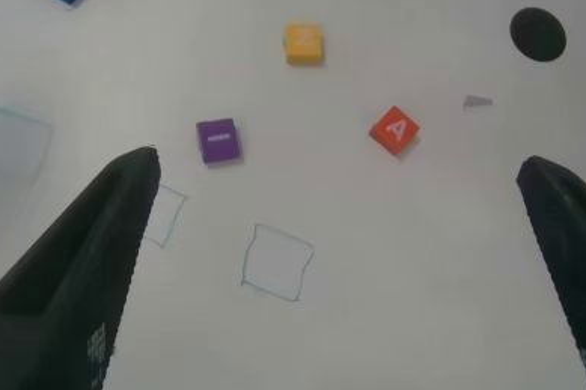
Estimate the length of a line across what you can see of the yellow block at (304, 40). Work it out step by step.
Real size ≈ 3.4 cm
Edges: (304, 24), (304, 63)
Size in pixels = 63 - 24 = 39 px
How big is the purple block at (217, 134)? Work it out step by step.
Real size ≈ 3.1 cm
Edges: (215, 121), (222, 160)
Size in pixels = sqrt((222 - 215)^2 + (160 - 121)^2) = 40 px
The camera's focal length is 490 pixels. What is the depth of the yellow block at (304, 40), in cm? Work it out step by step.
Distance = focal length * real size / size in pixels = 490 * 3.4 / 39 = 42.7 cm
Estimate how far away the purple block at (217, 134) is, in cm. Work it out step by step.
Distance = focal length * real size / size in pixels = 490 * 3.1 / 40 = 38.0 cm
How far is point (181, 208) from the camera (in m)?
0.386
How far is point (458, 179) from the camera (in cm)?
42.7
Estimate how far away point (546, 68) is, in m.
0.468
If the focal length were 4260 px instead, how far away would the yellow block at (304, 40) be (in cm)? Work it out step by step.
Distance = focal length * real size / size in pixels = 4260 * 3.4 / 39 = 371.4 cm
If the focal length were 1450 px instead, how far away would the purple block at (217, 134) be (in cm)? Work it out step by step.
Distance = focal length * real size / size in pixels = 1450 * 3.1 / 40 = 112.4 cm
